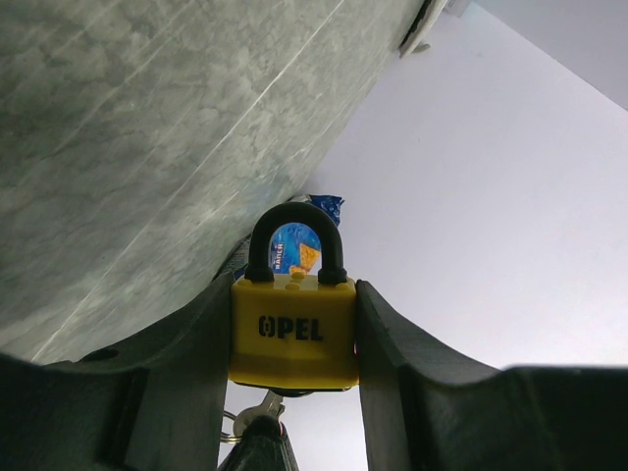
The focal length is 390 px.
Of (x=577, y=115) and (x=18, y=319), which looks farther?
(x=577, y=115)

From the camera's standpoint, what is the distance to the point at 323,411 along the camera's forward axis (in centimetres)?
67.0

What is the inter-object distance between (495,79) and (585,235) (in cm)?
29.2

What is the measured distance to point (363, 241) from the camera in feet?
2.10

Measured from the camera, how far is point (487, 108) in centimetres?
61.3

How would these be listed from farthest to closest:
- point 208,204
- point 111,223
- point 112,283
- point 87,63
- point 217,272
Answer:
point 217,272, point 208,204, point 112,283, point 111,223, point 87,63

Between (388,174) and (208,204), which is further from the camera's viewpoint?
(388,174)

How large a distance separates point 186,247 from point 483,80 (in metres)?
0.58

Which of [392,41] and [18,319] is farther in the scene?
[392,41]

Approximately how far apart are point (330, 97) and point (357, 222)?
0.32 meters

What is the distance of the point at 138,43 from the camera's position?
8.8cm

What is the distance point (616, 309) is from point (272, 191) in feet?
2.01

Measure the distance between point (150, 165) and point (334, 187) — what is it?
20.38 inches

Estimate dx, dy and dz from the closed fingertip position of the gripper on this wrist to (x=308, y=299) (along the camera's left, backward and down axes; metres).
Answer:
(-0.005, 0.022, 0.003)

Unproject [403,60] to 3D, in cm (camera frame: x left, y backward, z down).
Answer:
(-14.6, -61.4, -28.6)

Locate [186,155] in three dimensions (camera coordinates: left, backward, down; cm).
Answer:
(4.9, -15.0, -3.2)

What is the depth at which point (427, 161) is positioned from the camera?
2.046ft

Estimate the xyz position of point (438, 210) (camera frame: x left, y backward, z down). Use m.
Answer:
(-0.205, -0.628, -0.045)

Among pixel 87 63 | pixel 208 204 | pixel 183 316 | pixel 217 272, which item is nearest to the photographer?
pixel 87 63

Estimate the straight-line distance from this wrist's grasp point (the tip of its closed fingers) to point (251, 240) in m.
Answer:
0.03

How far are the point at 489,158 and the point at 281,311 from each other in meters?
0.59

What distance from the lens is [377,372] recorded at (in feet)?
0.29

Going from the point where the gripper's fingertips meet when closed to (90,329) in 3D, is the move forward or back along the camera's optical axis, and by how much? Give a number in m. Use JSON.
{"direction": "forward", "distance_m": 0.023}

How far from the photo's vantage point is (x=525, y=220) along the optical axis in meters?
0.62

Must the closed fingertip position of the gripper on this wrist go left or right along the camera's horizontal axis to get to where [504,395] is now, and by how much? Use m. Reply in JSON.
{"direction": "right", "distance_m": 0.025}

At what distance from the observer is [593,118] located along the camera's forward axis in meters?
0.60

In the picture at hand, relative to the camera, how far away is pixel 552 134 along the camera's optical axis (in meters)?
0.61
